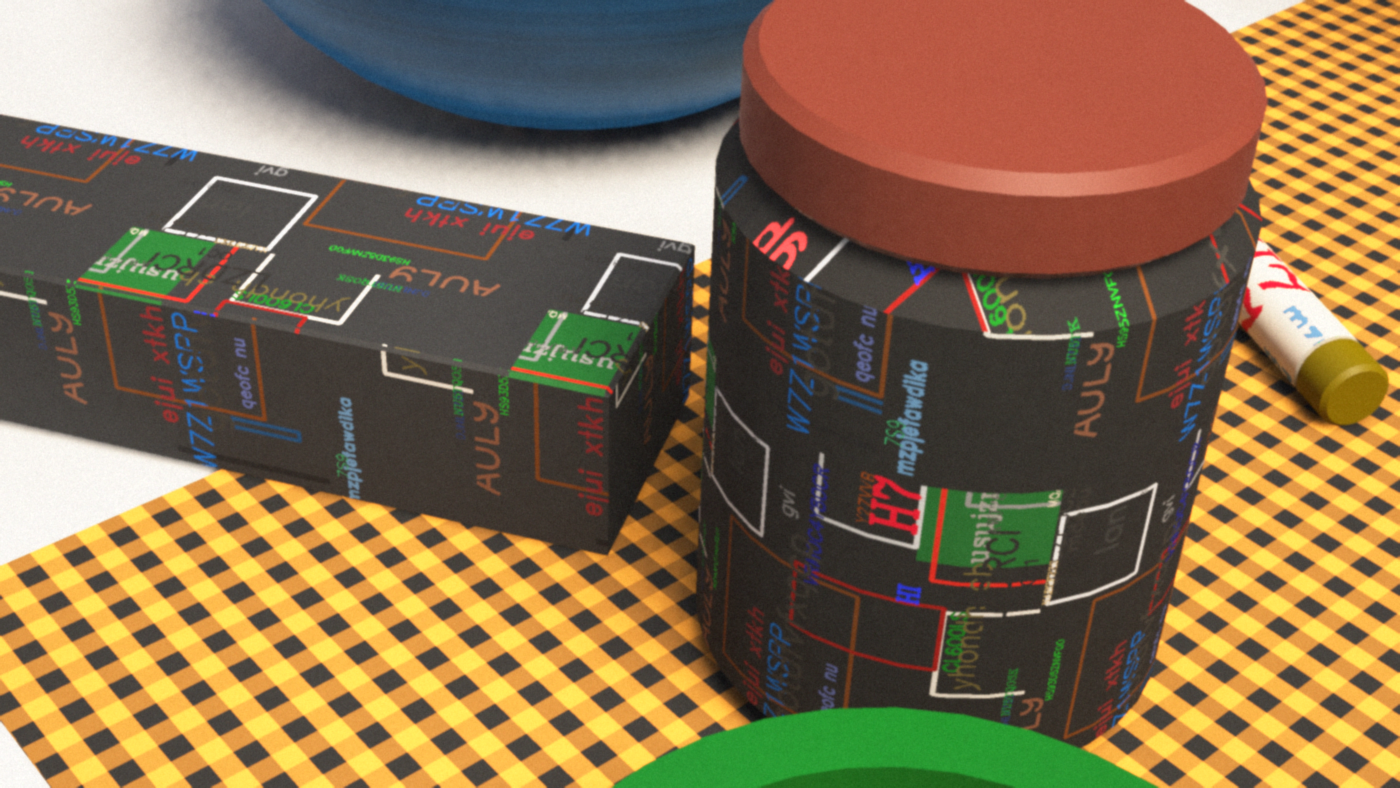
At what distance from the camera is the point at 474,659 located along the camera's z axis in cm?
30.9

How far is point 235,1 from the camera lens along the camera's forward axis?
502mm

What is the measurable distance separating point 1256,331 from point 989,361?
16.0 cm

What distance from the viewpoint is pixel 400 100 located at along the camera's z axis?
0.461 metres

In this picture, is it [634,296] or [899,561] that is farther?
[634,296]

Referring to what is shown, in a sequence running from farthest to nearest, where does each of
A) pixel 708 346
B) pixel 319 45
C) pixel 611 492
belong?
pixel 319 45 → pixel 611 492 → pixel 708 346

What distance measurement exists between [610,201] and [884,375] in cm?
19.2

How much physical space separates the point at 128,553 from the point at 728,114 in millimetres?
195

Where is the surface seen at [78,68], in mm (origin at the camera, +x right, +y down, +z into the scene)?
(-152, -80, 469)

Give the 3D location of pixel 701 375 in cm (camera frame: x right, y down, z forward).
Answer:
(0.0, -0.4, 37.4)

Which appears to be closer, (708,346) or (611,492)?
(708,346)

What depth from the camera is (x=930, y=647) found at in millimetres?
269

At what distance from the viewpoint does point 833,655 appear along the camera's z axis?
276 mm

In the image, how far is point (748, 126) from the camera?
0.832 ft

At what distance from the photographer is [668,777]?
0.227m

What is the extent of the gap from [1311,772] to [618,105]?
0.669ft

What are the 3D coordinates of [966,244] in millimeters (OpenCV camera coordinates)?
(33, -18, 234)

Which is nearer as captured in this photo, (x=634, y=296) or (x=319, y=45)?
(x=634, y=296)

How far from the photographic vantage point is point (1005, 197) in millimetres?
229

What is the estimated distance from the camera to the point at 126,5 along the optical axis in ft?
1.633

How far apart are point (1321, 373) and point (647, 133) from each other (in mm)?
169

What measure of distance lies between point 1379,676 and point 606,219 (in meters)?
0.190

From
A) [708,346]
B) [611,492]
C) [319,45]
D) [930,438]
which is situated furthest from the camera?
[319,45]
